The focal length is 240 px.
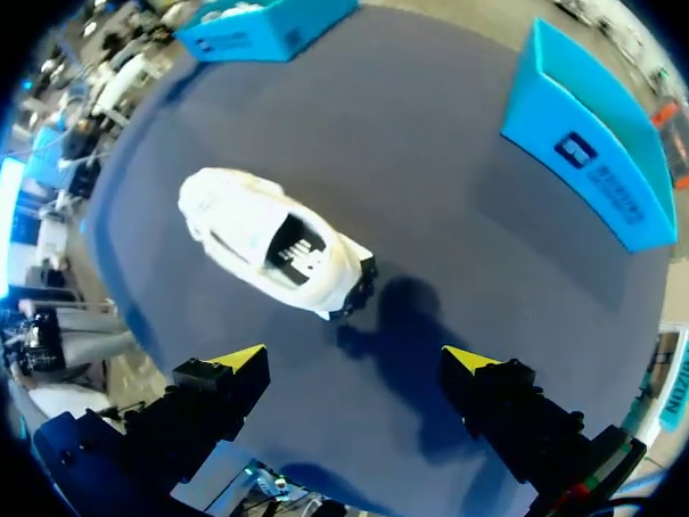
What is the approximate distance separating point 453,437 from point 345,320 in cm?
23.0

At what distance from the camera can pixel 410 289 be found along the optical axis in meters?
0.271

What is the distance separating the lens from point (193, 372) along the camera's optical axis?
0.067m

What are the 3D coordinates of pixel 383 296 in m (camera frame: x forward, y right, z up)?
(0.275, 0.045, -0.045)

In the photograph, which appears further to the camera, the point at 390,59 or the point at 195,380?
the point at 390,59

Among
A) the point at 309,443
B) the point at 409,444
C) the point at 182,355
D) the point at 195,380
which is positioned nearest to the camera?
the point at 195,380

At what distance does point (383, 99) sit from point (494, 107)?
189mm

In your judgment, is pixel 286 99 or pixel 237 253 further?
pixel 286 99

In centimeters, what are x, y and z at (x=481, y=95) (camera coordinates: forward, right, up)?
(28.4, 22.5, 27.8)

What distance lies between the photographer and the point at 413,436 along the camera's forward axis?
0.804 feet

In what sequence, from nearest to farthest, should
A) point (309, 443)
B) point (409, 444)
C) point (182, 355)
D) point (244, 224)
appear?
1. point (244, 224)
2. point (409, 444)
3. point (309, 443)
4. point (182, 355)

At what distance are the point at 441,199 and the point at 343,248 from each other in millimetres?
162

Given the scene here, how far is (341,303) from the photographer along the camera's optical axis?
0.198m

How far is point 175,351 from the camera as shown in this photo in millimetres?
315

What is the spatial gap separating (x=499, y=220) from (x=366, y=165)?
0.190m

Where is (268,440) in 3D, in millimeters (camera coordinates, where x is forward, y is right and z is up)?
(274, -120, -274)

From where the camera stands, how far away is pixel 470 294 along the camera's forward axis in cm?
25.9

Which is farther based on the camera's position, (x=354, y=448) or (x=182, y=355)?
(x=182, y=355)

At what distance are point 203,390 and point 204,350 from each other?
12.19 inches

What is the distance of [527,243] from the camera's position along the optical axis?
0.252 meters

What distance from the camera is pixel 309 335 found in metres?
0.283

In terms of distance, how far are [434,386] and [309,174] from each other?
31.9 centimetres

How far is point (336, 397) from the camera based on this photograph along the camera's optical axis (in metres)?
0.268
